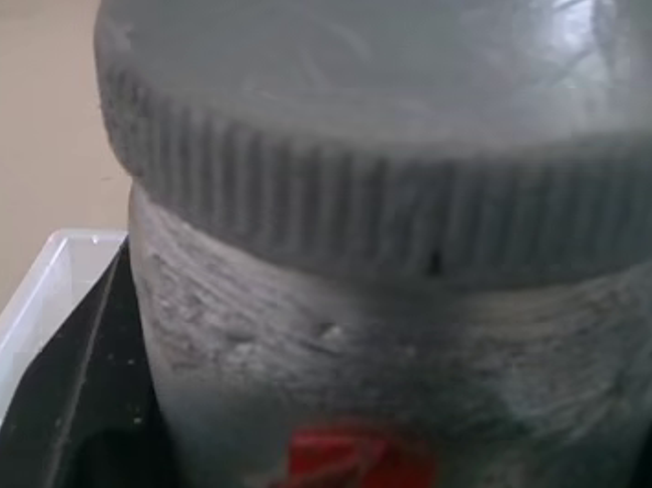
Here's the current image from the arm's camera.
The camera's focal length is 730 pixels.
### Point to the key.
Can't see any key.

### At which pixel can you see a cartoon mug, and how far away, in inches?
Not visible.

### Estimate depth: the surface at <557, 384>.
Roughly 2.4 inches.

